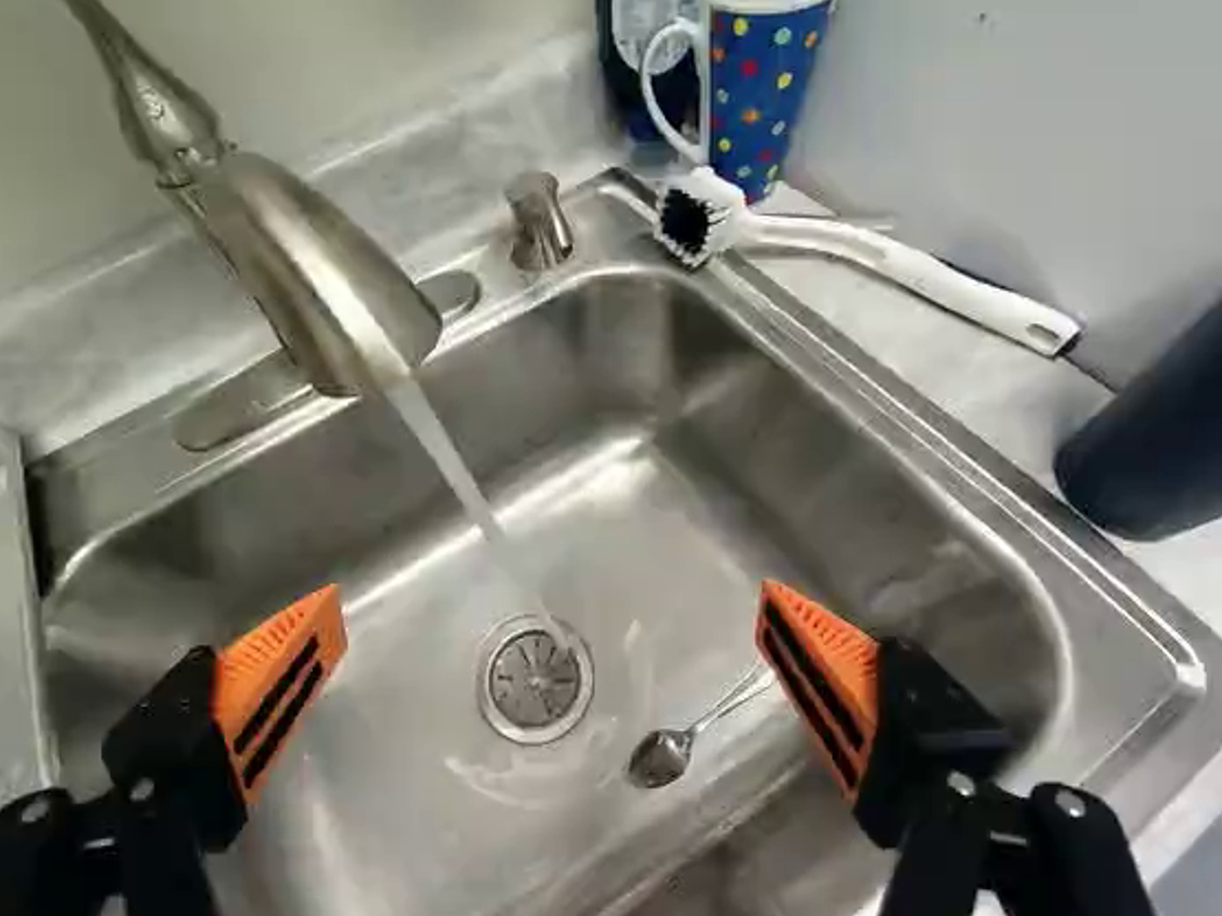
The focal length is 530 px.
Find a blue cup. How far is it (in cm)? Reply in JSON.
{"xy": [771, 1], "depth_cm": 33.9}
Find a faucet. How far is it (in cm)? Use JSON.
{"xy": [344, 309], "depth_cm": 17.4}
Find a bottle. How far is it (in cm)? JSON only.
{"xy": [1143, 467], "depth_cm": 24.8}
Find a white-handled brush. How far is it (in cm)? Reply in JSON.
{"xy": [703, 219], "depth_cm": 38.0}
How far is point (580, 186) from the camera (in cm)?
49.2
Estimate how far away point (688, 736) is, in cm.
44.9
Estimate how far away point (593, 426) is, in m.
0.551
